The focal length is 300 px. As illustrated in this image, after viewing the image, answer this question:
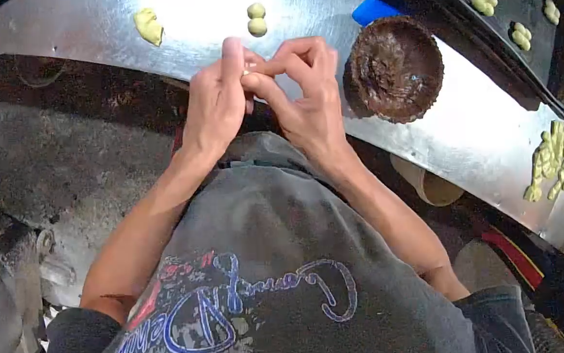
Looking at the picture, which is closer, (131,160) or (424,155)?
(424,155)

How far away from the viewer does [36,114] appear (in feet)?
3.48

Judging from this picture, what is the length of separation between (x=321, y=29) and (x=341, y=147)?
0.33 metres

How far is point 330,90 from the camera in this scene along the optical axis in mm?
292

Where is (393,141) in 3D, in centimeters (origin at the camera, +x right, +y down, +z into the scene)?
(24.8, -8.3, 62.7)

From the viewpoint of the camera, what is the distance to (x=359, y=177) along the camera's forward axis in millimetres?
332

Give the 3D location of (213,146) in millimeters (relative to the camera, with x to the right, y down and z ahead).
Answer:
(-70, -32, 302)

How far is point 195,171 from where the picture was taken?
0.30 meters

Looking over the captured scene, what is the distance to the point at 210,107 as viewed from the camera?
0.28 m

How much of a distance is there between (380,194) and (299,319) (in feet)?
0.70

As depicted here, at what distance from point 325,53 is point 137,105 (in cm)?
121.8

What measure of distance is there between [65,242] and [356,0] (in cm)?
172.4

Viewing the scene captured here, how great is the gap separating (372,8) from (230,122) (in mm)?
437

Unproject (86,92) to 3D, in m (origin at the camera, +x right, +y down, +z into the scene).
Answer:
(-0.883, -0.423, 1.125)

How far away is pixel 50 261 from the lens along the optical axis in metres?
1.28

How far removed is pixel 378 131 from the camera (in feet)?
2.02

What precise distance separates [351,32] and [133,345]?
598 mm

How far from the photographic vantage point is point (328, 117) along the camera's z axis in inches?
11.57

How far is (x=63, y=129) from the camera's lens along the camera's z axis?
114.5 centimetres
